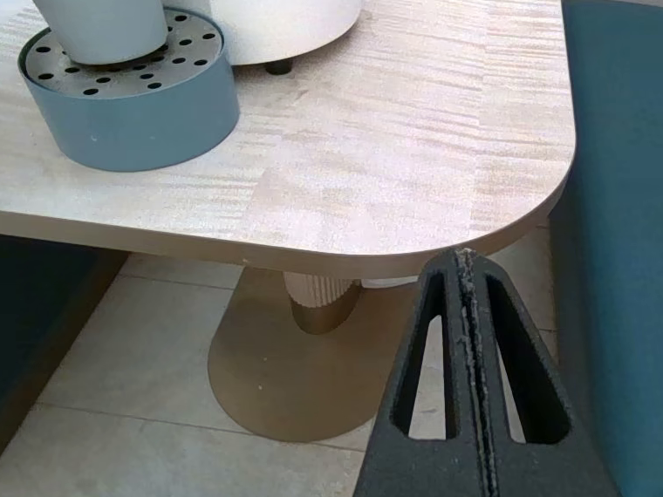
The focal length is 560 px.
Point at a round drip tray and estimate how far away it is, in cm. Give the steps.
Location: (140, 112)
Edges: (39, 109), (232, 76)
Apparent size = sqrt((232 - 39)**2 + (109 - 76)**2) = 196 px
True size ~ 11.0 cm
Distance = focal length * true size / apparent size = 560 * 11.0 / 196 = 31.4 cm
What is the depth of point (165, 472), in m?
0.910
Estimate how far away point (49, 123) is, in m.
0.316
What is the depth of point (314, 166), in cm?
34.4
